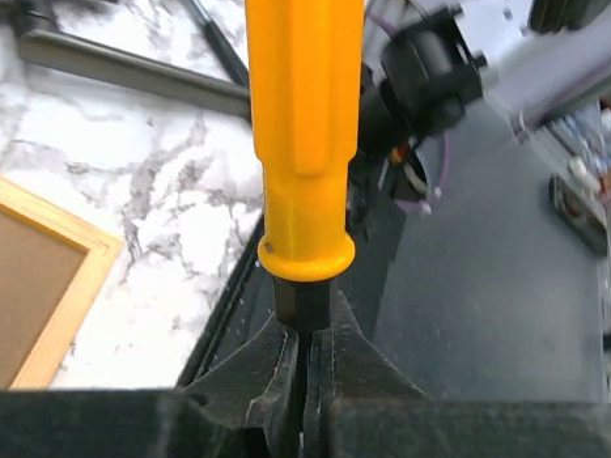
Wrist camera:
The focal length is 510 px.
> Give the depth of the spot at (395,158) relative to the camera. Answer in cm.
around 54.3 cm
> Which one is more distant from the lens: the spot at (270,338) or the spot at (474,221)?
the spot at (474,221)
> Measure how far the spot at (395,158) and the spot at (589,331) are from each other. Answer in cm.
around 38.3 cm
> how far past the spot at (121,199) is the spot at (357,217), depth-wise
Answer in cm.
around 12.0 cm
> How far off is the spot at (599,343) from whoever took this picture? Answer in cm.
around 67.5 cm
